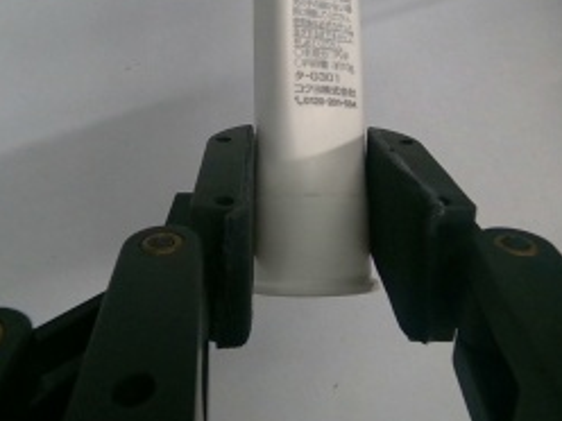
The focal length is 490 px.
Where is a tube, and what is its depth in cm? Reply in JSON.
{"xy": [307, 98], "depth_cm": 9.8}
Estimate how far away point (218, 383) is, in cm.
14.9
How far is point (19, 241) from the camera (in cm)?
13.3
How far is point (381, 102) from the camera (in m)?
0.19
